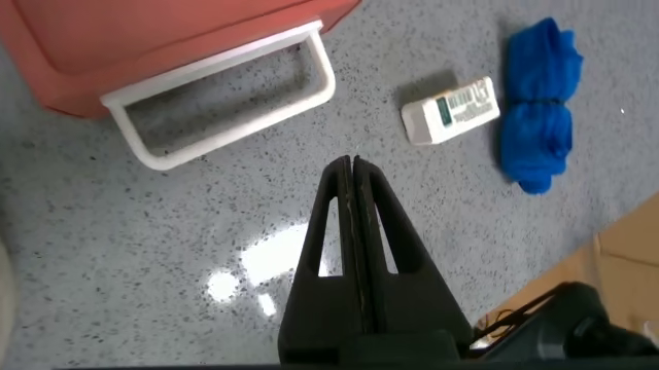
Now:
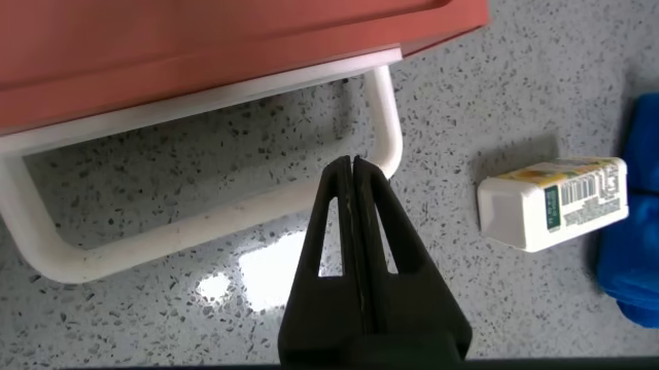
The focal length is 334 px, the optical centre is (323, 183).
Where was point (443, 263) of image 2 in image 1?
[387, 167]
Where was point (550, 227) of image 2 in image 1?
[445, 124]
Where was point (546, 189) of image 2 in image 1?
[437, 100]
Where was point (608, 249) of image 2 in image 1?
[504, 145]
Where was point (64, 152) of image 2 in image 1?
[134, 111]
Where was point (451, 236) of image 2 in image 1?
[389, 147]
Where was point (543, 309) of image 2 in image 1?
[468, 196]
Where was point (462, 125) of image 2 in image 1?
[383, 70]
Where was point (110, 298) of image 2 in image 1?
[172, 201]
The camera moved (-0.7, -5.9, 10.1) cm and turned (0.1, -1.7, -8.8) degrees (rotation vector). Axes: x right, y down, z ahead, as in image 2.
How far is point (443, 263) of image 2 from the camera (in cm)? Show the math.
Same point in image 1: (387, 167)
Lens distortion: small
Corrected for the turn = (387, 167) rotated by (-0.1, 1.7, 8.8) degrees = (399, 178)
Parallax in y = 178 − 263 = -85 px
Pixels from centre = 178 − 183 = -5 px
Depth = (focal length × move down − pixels from centre × move ahead) / parallax = (334 × (-5.9) − (-5) × 10.1) / (-85) = (-1970.6 − (-50.5)) / (-85) = -1920.1 / (-85) = 22.6 cm
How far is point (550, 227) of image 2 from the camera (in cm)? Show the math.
Same point in image 1: (445, 124)
Lens distortion: small
Corrected for the turn = (445, 124) rotated by (-0.1, 1.7, 8.8) degrees = (464, 144)
Parallax in x = 464 − 550 = -86 px
Pixels from centre = 464 − 323 = 141 px
Depth = (focal length × move right − pixels from centre × move ahead) / parallax = (334 × (-0.7) − 141 × 10.1) / (-86) = (-233.8 − 1424.1) / (-86) = -1657.9 / (-86) = 19.3 cm
